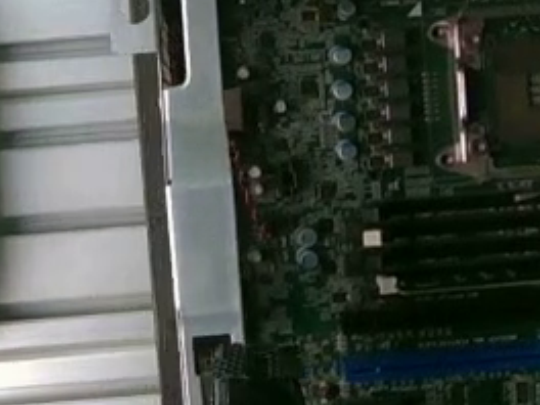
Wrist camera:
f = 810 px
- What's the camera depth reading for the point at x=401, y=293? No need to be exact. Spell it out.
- thirty-five centimetres
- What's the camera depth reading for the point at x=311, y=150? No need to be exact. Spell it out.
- thirty-five centimetres
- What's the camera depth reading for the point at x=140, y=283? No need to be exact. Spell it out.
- thirty-seven centimetres
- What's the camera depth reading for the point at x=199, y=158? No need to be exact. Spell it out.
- twenty-one centimetres
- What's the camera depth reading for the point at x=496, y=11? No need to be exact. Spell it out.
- thirty-five centimetres
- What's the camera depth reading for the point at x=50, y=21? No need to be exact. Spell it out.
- thirty-six centimetres
